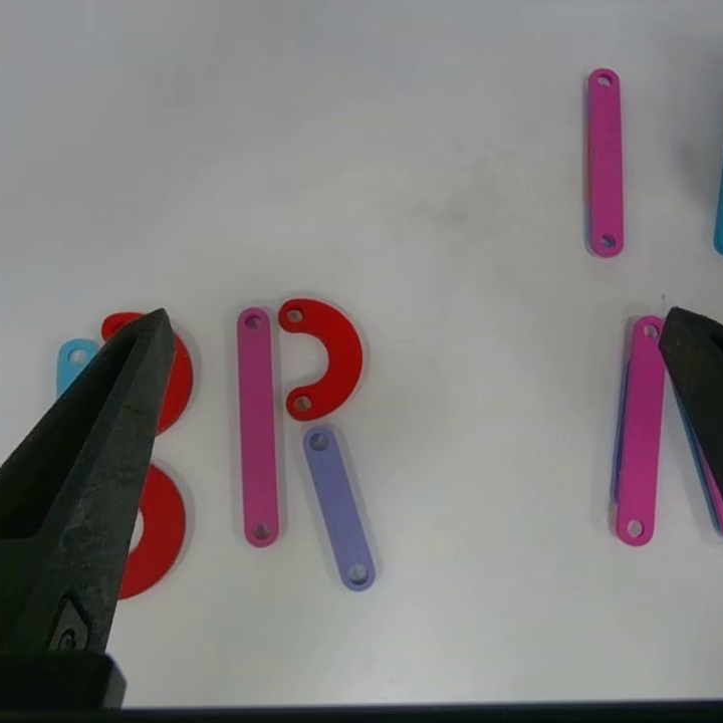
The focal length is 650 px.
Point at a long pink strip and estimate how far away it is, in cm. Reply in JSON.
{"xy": [645, 370], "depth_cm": 36.9}
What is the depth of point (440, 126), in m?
0.414
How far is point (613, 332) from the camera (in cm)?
38.4
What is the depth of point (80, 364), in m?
0.345
